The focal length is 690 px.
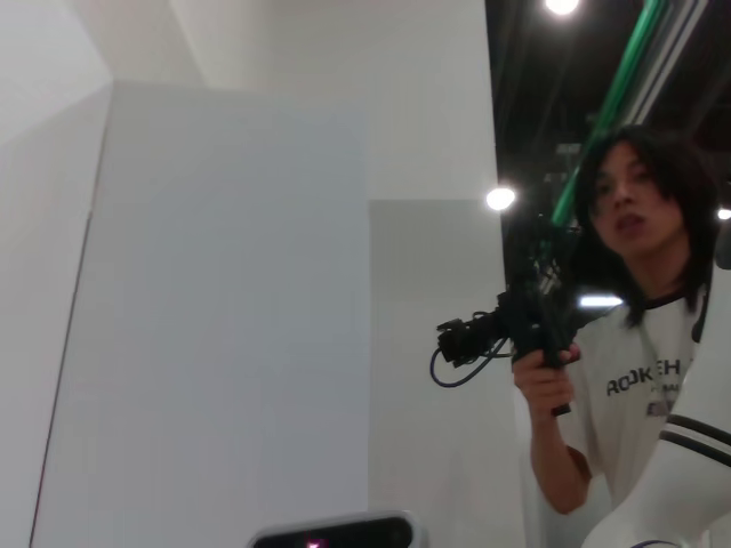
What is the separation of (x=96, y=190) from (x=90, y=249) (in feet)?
0.293

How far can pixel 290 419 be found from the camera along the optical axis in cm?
85.1

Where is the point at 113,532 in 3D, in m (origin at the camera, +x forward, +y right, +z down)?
(0.790, -0.274, 0.288)

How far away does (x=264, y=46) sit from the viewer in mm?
2252

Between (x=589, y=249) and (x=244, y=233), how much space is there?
0.595 metres

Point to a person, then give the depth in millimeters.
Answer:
(640, 344), 1043 millimeters

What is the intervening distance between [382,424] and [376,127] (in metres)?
0.950

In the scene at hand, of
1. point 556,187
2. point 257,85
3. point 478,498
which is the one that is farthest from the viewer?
point 556,187

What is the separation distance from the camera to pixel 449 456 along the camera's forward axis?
1771 millimetres

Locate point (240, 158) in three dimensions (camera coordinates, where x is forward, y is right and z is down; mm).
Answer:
(1001, -168, -171)

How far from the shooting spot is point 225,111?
1.030m

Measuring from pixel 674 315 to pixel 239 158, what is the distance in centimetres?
67.4

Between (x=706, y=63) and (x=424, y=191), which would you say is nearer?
(x=424, y=191)

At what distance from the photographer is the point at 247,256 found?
36.98 inches

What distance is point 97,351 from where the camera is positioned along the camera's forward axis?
0.873 metres

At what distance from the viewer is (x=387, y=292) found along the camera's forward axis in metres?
1.970

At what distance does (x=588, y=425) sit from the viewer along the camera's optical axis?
1.086 metres

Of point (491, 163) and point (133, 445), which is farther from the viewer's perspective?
point (491, 163)
